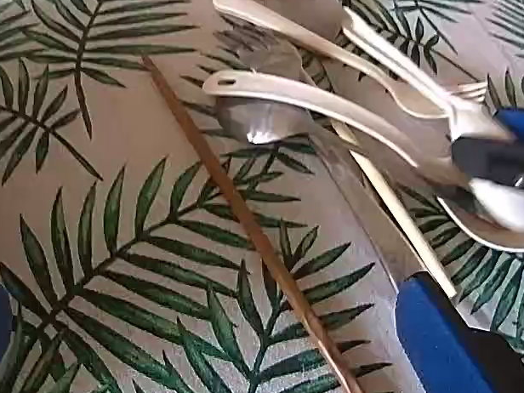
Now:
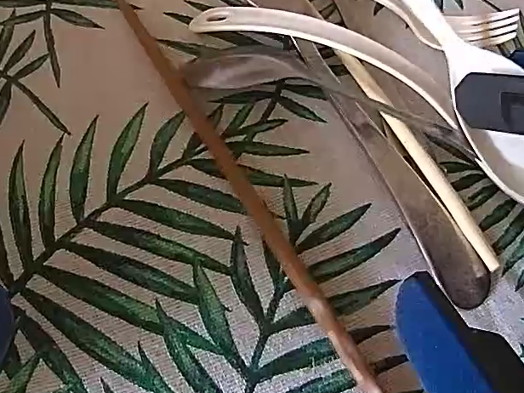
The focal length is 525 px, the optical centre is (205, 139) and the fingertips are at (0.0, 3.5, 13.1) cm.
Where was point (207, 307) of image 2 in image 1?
[218, 323]
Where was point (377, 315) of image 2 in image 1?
[355, 331]
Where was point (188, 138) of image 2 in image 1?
[202, 185]
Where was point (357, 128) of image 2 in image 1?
[340, 180]
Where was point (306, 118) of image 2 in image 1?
[299, 171]
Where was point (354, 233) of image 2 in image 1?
[337, 266]
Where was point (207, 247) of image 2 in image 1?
[218, 275]
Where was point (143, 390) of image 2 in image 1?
[167, 389]
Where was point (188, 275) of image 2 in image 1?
[203, 297]
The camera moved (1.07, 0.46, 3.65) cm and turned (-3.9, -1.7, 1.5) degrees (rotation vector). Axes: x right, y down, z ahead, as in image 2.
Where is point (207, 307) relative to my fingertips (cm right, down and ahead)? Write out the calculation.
Same point in image 1: (218, 323)
Lens distortion: small
Corrected for the turn = (218, 323) rotated by (3.9, 1.7, -1.5) degrees = (237, 283)
Shift in x = 237 - 207 = 30 px
Pixels from centre = 237 - 205 = 32 px
Depth = (focal length * move right - pixels from centre * move ahead) / shift = (525 * 1.07 - 32 * 3.65) / 30 = (561.75 - 116.8) / 30 = 444.95 / 30 = 14.8 cm
Right of the camera: about 0.1 cm
Down from the camera: about 4.9 cm
From the fingertips = (right, down, depth) - fingertips = (0.1, 4.9, 14.8) - (0.0, 3.5, 13.1) = (0.1, 1.4, 1.7) cm
Would the fingertips close on that exact spot? no
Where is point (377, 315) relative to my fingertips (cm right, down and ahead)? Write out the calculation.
Same point in image 1: (355, 331)
Lens distortion: too large to triangulate
Estimated depth: about 13.9 cm
Right of the camera: about 4.9 cm
Down from the camera: about 5.1 cm
From the fingertips = (right, down, depth) - fingertips = (4.9, 5.1, 13.9) - (0.0, 3.5, 13.1) = (4.9, 1.6, 0.8) cm
Would the fingertips close on that exact spot? maybe
